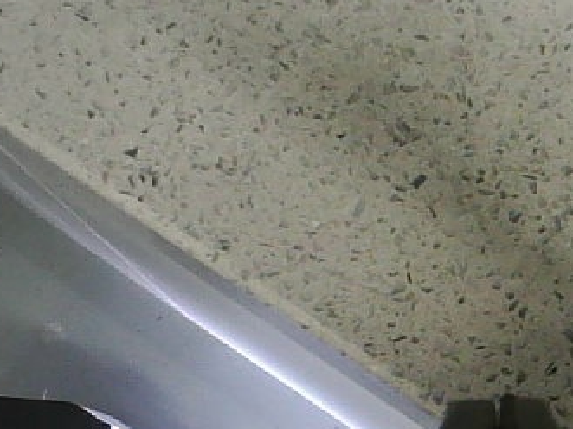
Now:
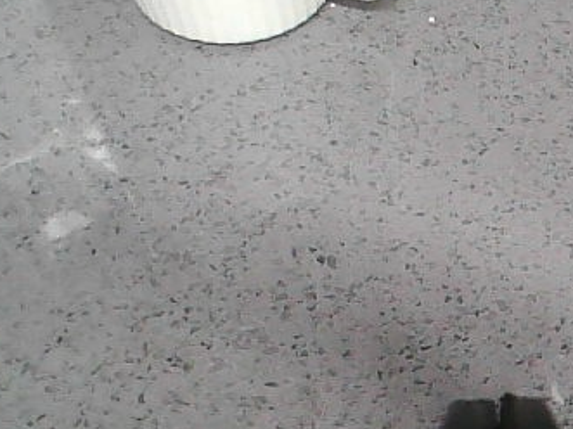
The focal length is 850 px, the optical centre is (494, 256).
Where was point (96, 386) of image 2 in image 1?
[230, 3]
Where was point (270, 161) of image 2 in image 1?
out of view
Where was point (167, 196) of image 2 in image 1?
out of view
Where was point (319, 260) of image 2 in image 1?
out of view
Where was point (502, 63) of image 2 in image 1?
out of view
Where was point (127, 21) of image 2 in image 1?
out of view
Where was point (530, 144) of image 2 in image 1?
out of view
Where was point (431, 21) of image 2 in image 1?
out of view
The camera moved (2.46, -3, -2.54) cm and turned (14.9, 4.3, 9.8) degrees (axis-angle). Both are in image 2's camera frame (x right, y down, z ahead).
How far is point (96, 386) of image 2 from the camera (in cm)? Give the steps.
In image 1: (230, 3)
Lens distortion: small
Corrected for the turn = (230, 3) rotated by (-14.9, -4.3, -9.8) degrees = (148, 279)
Parallax in y = 279 − 386 = -107 px
Pixels from centre = 279 − 256 = 23 px
Depth = (focal length × move down − pixels from centre × move ahead) / parallax = (850 × (-3) − 23 × (-2.54)) / (-107) = (-2550 − (-58.42)) / (-107) = -2491.58 / (-107) = 23.3 cm
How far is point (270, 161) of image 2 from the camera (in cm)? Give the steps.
In image 1: out of view, so can't triangulate
Depth ≈ 28.8 cm
